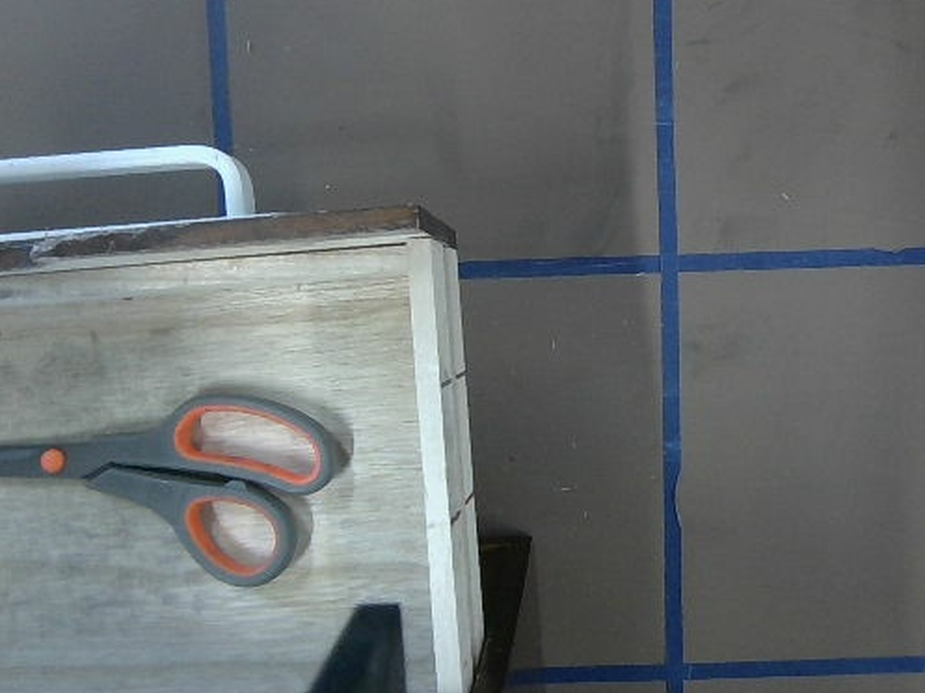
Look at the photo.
State the lateral offset of the scissors at (x=201, y=468) with respect to the gripper tips. Use centimeters. Roughly is fine. Count left as positive.
Answer: 18
find the forward offset of the scissors at (x=201, y=468) from the fingertips along the approach axis
Use centimeters. Roughly is fine.
Answer: 20
